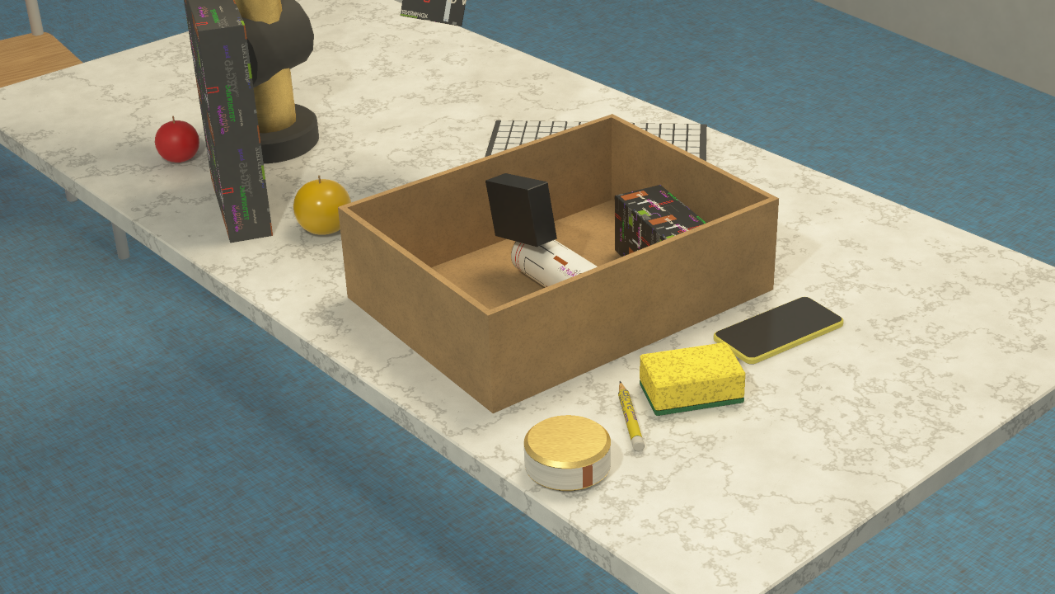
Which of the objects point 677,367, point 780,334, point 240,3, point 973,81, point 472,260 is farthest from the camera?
point 973,81

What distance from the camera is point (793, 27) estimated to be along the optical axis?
4877 millimetres

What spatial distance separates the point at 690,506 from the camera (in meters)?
1.437

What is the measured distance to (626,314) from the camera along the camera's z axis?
1.637 metres

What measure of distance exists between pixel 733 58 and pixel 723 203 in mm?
2979

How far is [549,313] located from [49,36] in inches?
100.78

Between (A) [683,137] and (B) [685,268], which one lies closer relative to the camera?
(B) [685,268]

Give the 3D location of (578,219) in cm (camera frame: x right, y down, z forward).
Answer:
(6.5, -9.9, 193.0)

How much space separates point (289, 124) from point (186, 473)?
1.075 metres

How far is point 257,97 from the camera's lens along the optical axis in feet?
6.820

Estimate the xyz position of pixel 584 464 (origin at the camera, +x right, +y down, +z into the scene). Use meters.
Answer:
(0.055, 0.159, 1.445)

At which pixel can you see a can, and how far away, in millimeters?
[567,453], 1456 millimeters

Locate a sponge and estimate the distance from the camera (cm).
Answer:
(691, 379), 155.2 cm

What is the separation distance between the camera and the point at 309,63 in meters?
2.409

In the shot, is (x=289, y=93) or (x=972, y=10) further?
(x=972, y=10)

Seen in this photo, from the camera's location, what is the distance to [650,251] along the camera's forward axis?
1.618 metres

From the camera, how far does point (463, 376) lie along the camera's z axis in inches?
63.12

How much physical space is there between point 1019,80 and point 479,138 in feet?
9.111

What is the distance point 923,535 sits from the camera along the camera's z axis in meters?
2.734
